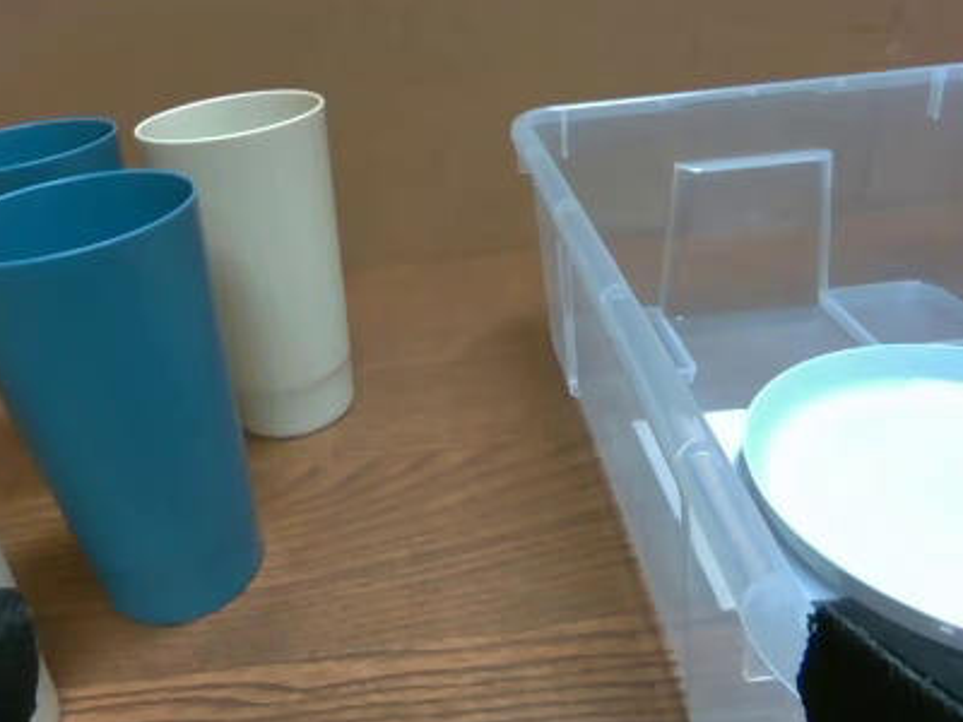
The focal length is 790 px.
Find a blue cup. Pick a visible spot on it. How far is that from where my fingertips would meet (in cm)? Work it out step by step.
Where the fingertips would meet: at (418, 630), depth ≈ 9.5 cm
Blue cup: at (68, 263), depth ≈ 23.1 cm
Forward = object depth - fingertip depth = 23.1 - 9.5 = 13.6 cm
Right of the fingertips ≈ -10.5 cm
Down from the fingertips ≈ -6.1 cm
Total distance = sqrt(forward^2 + right^2 + down^2) = sqrt(13.6^2 + (-10.5)^2 + (-6.1)^2) = 18.2 cm
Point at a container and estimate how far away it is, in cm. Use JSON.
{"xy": [795, 220], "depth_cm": 44.7}
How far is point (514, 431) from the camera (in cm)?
41.1
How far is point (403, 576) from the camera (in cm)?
33.1
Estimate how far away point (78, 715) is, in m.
0.287
